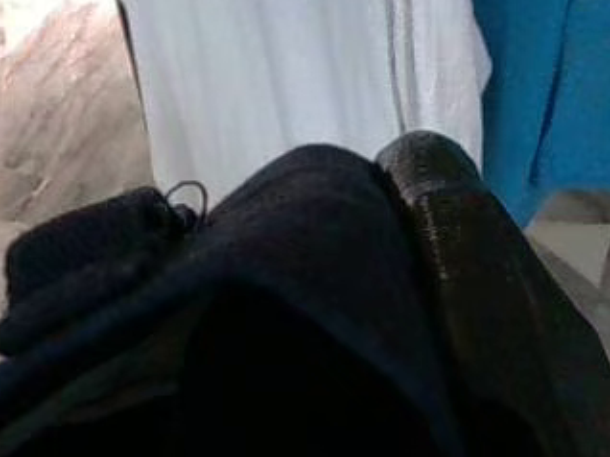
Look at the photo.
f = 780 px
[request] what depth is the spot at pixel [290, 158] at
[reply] 83mm
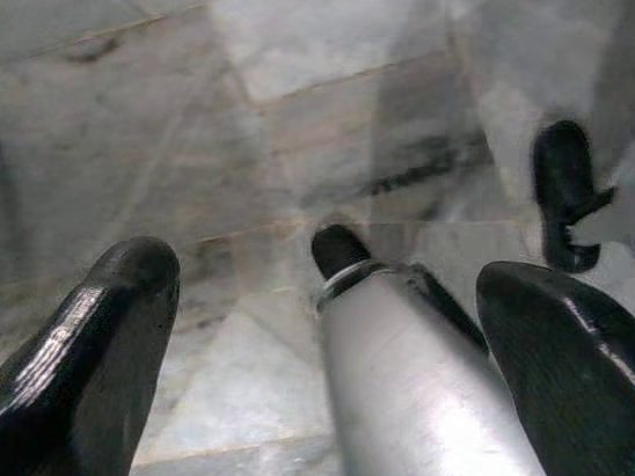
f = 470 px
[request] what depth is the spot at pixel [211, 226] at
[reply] 651mm
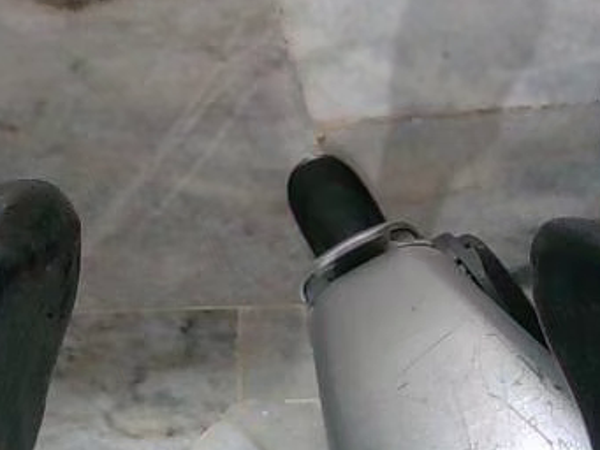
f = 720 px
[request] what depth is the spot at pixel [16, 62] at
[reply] 634mm
